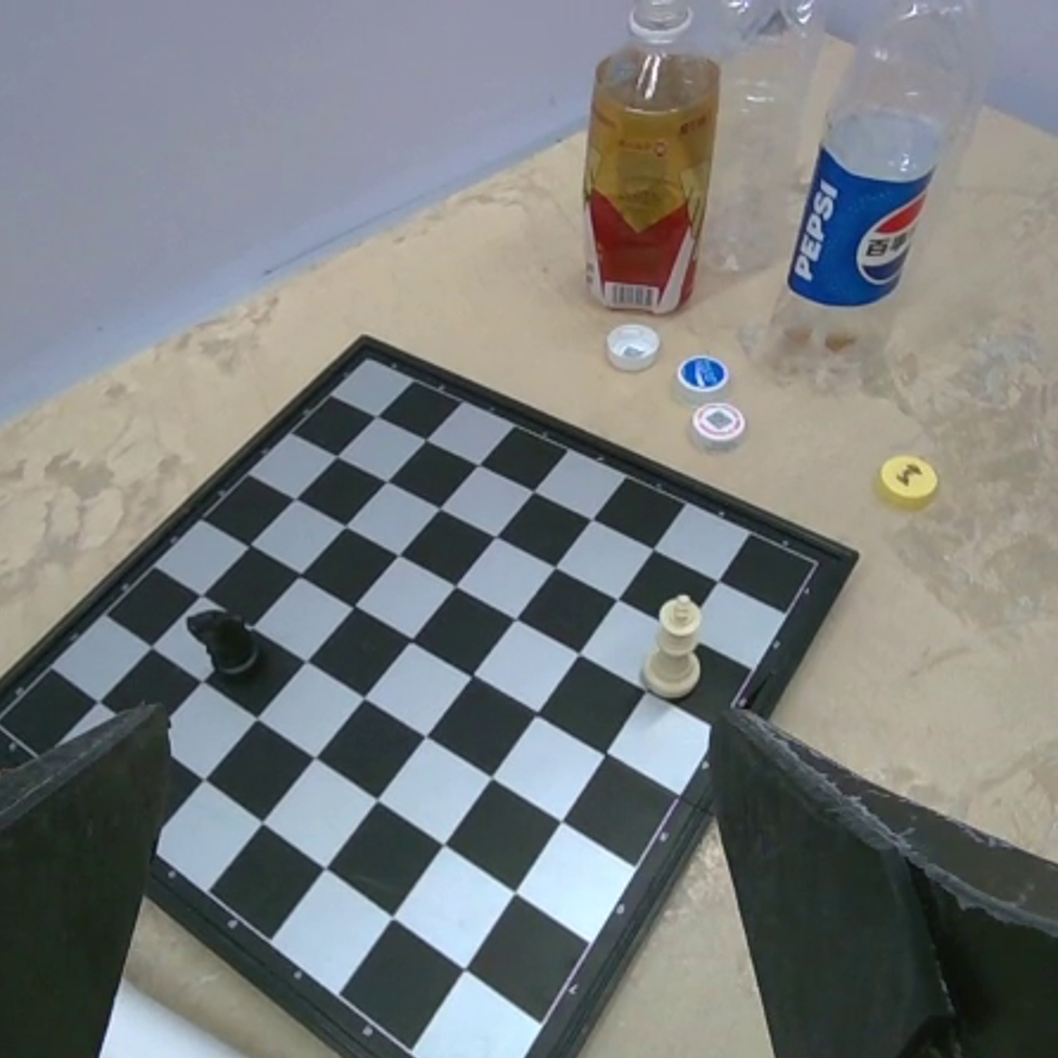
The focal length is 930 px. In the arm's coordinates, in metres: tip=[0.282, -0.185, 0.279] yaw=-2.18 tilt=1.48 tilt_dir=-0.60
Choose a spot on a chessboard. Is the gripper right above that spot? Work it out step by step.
Chessboard: pixel (437, 819)
Where the gripper would land: (520, 1030)
Offset right in the picture ~ -0.032 m
Offset up in the picture ~ 0.083 m
Picture right, in the arm's axes = (cos(yaw), sin(yaw)) = (cos(-2.18), sin(-2.18)) = (-0.572, -0.820)
Picture up, in the arm's axes = (-sin(yaw), cos(yaw)) = (0.820, -0.572)
Move = offset right * picture right + offset up * picture up = -0.032 * (-0.572, -0.820) + 0.083 * (0.820, -0.572) = (0.086, -0.021) m
Goal = tip + move = (0.282, -0.185) + (0.086, -0.021) = (0.368, -0.206) m
Distance to move = sqrt(0.086**2 + (-0.021)**2) = 0.089 m
Lined up (within 0.02 m)? 0.089 >= 0.02, so no
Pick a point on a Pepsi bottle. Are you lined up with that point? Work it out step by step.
Pepsi bottle: pixel (907, 105)
Where the gripper would land: (520, 1030)
Offset right in the picture ~ 0.195 m
Offset up in the picture ~ 0.346 m
Picture right, in the arm's axes = (cos(yaw), sin(yaw)) = (cos(-2.18), sin(-2.18)) = (-0.572, -0.820)
Picture up, in the arm's axes = (-sin(yaw), cos(yaw)) = (0.820, -0.572)
Move = offset right * picture right + offset up * picture up = 0.195 * (-0.572, -0.820) + 0.346 * (0.820, -0.572) = (0.172, -0.358) m
Goal = tip + move = (0.282, -0.185) + (0.172, -0.358) = (0.454, -0.543) m
Distance to move = sqrt(0.172**2 + (-0.358)**2) = 0.397 m
Lined up (within 0.02 m)? 0.397 >= 0.02, so no
